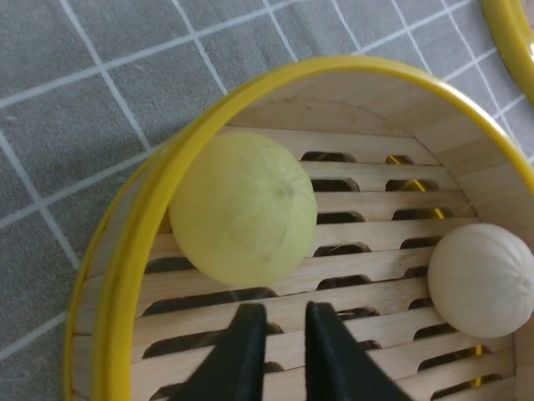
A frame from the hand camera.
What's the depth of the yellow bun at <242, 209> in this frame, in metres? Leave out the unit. 0.151
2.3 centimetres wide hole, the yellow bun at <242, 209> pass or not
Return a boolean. false
